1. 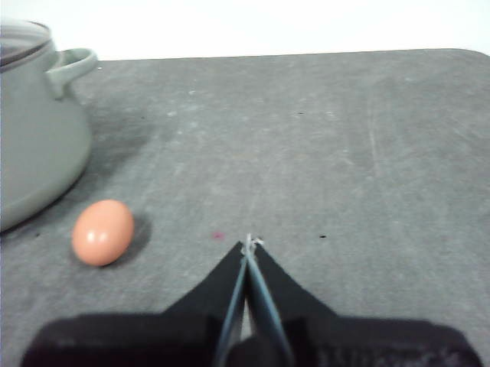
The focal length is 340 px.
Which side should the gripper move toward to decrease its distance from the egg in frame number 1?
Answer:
Left.
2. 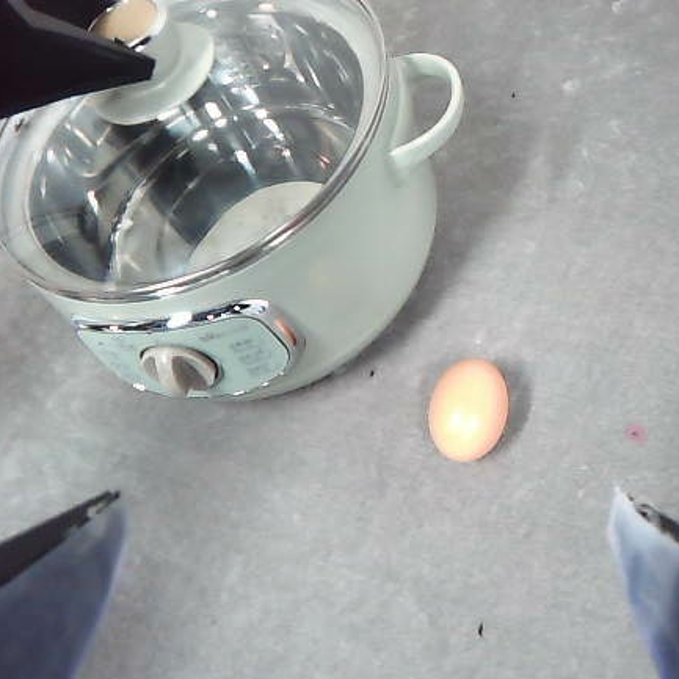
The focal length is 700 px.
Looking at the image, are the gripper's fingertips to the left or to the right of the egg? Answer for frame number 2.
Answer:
Left.
